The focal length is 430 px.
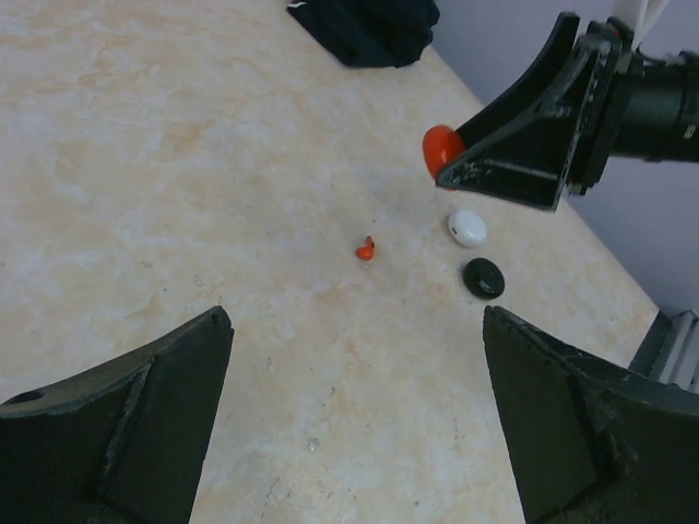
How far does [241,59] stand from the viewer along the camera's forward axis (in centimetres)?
48.9

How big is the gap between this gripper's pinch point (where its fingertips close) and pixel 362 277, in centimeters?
25.2

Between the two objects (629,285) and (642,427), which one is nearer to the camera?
(642,427)

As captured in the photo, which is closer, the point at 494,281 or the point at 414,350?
the point at 414,350

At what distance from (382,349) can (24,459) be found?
0.323m

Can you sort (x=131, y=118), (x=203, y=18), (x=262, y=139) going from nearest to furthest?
1. (x=131, y=118)
2. (x=262, y=139)
3. (x=203, y=18)

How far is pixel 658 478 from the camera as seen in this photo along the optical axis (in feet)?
0.207

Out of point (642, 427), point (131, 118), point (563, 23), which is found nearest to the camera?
point (642, 427)

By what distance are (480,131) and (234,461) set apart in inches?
11.40

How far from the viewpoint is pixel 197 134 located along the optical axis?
398mm

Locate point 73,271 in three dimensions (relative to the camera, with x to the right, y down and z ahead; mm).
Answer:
(-189, 6, 284)

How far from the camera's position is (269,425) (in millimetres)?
291

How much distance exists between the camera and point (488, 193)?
29.1cm

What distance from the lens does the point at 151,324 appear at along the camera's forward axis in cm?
29.0

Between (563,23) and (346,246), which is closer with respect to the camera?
(563,23)

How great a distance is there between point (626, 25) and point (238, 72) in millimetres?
377

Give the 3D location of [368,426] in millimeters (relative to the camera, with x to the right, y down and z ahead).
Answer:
(10, 125, 326)

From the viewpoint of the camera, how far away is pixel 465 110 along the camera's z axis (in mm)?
695

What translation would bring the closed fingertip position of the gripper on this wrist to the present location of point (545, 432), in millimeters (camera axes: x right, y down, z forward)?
(44, 21, -49)

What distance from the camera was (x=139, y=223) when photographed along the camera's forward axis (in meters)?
0.324

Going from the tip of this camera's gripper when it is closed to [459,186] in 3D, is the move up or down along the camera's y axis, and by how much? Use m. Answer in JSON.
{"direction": "up", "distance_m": 0.072}

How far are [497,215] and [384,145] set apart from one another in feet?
0.585

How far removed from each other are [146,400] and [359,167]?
1.387 ft

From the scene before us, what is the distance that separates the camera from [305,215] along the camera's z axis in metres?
0.408

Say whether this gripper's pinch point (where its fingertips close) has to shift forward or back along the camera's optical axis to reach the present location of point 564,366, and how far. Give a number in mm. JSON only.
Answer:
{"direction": "back", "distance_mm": 55}

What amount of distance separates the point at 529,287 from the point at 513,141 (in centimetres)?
29.9

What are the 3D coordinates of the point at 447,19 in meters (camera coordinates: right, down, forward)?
(0.175, -0.463, 0.805)
